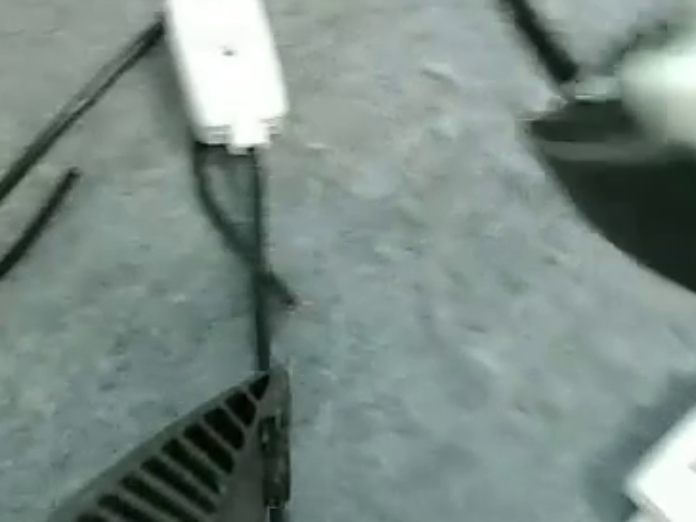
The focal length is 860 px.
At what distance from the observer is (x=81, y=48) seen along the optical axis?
1.021ft

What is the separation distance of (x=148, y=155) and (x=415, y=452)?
0.134 meters

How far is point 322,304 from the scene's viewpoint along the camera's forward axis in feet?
0.872

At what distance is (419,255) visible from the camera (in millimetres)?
266

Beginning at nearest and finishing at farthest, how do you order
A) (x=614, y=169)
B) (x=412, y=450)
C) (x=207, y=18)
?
(x=614, y=169) < (x=412, y=450) < (x=207, y=18)

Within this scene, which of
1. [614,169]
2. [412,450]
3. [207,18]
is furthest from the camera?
[207,18]

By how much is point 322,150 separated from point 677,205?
19.8cm

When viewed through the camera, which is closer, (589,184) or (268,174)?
(589,184)

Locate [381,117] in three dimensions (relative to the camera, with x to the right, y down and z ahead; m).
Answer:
(0.011, -0.047, 0.283)

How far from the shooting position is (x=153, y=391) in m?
0.265

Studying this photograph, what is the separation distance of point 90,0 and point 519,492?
8.94 inches

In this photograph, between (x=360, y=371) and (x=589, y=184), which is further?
(x=360, y=371)

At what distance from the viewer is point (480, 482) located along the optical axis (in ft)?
0.795

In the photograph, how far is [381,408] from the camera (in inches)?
9.96

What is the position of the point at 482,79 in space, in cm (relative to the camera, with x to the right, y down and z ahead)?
(4.4, -5.9, 28.2)

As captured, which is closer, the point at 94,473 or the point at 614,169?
the point at 614,169

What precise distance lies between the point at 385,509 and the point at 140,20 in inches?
7.51

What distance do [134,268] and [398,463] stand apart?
0.106 m

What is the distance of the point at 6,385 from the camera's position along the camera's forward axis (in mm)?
274

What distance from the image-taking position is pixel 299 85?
0.957 feet

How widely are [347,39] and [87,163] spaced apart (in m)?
0.099

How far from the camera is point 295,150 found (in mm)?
284

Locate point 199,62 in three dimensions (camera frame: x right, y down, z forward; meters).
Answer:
(-0.046, -0.062, 0.270)
